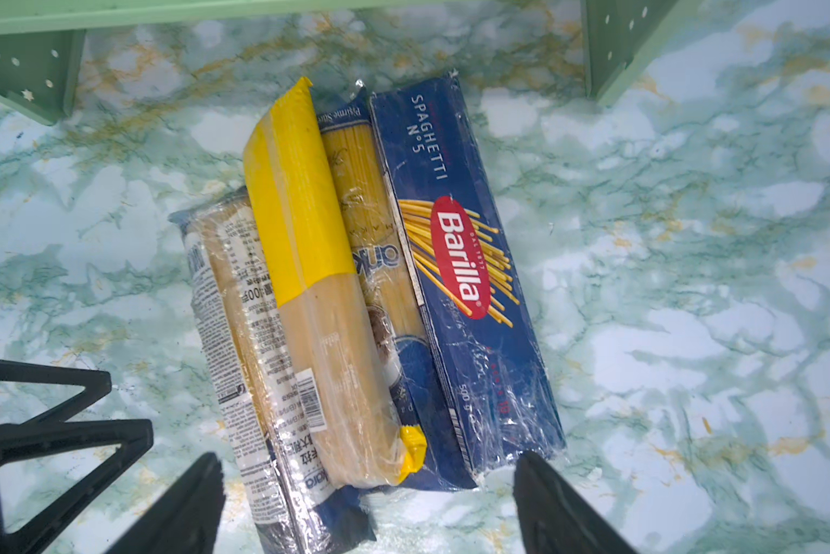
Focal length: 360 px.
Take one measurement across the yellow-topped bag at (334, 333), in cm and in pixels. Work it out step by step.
Real size ≈ 25.1 cm
Endpoints: (265, 116), (382, 484)
Apparent size = √((382 − 265)² + (484 − 116)²) = 386 px
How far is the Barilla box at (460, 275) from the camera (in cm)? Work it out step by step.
Real size ≈ 6.9 cm
Endpoints: (414, 288), (512, 261)
Apparent size = √((512 − 414)² + (288 − 261)²) = 102 px
Depth = focal length × real size ÷ apparent size = 360 × 6.9 ÷ 102 = 24.4 cm
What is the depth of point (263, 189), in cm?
27.8
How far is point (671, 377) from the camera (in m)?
0.259
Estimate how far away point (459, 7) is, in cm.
32.5
